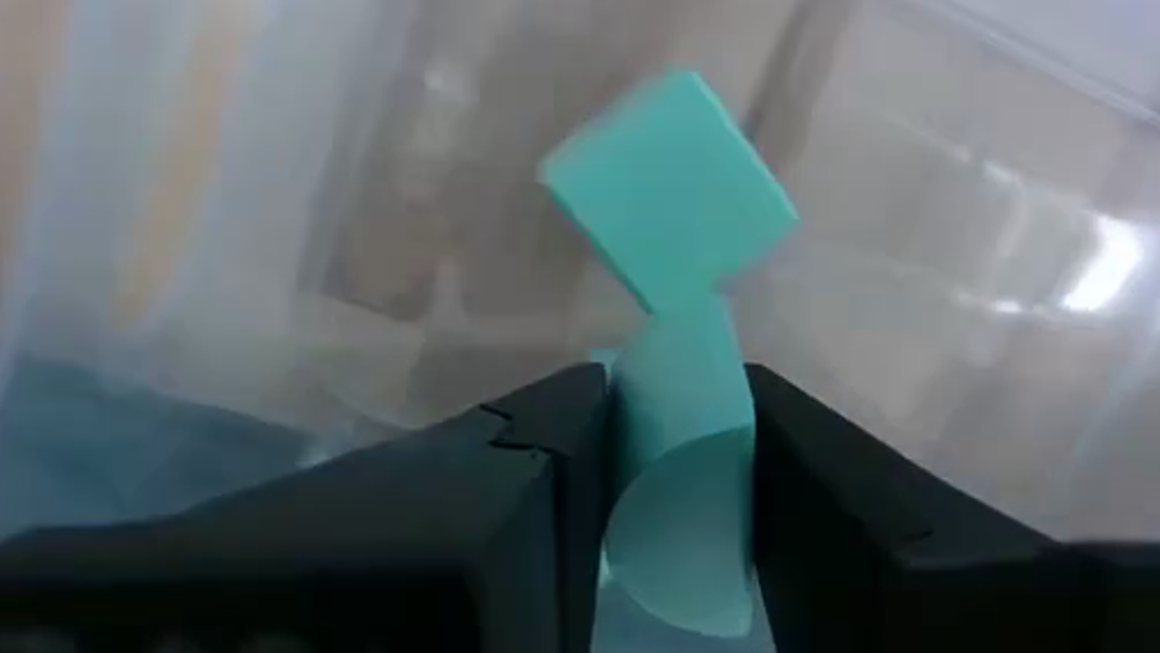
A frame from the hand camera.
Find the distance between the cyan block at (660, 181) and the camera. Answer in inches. 5
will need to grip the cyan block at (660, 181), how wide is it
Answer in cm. 3
